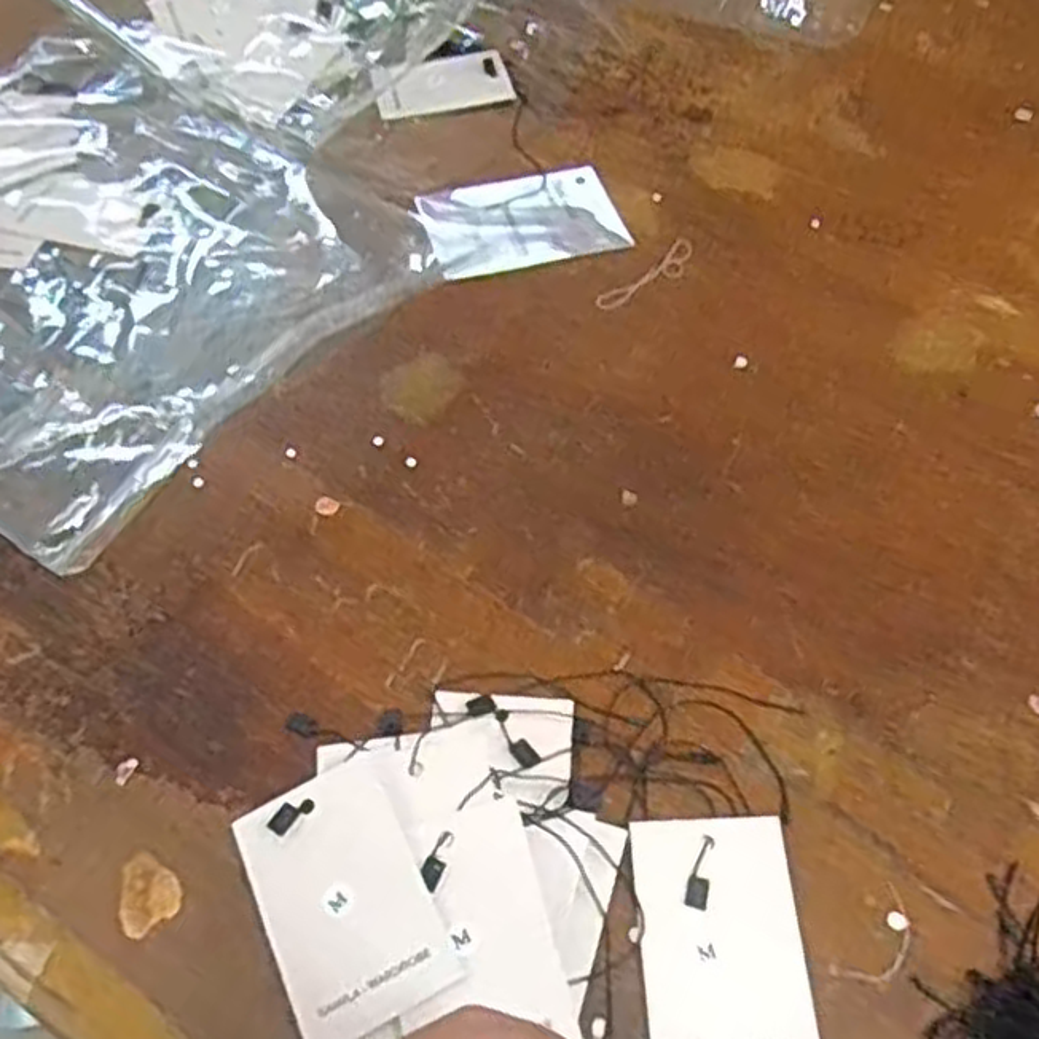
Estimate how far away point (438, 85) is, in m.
0.593
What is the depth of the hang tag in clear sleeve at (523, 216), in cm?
53.0
